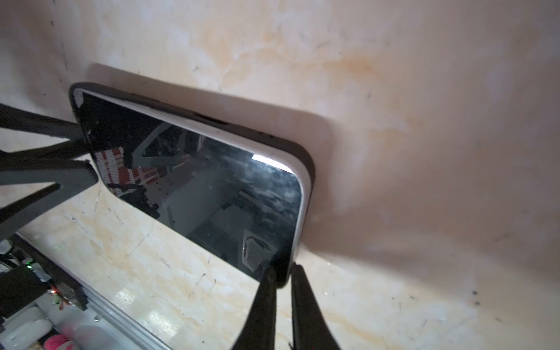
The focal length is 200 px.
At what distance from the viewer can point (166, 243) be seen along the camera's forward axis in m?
0.162

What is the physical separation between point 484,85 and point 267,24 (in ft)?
0.228

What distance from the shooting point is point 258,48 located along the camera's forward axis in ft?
0.244

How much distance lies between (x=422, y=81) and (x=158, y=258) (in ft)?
0.723

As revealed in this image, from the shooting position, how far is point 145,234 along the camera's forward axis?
17.0cm

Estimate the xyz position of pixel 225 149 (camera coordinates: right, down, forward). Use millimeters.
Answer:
(-24, -8, 80)

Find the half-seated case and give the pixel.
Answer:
(242, 136)

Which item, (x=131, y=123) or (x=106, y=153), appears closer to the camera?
(x=131, y=123)

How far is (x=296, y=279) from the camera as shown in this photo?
0.270ft

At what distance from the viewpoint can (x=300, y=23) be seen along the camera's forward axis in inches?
2.60

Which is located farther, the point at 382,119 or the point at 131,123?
the point at 131,123

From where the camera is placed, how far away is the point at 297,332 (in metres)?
0.067

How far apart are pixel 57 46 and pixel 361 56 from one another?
0.176 m

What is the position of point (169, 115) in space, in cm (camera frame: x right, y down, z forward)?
(-5.2, -2.3, 8.8)

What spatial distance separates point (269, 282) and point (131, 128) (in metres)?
0.097

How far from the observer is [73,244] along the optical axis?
0.855 ft

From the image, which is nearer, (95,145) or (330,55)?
(330,55)

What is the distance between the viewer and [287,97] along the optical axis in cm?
7.8
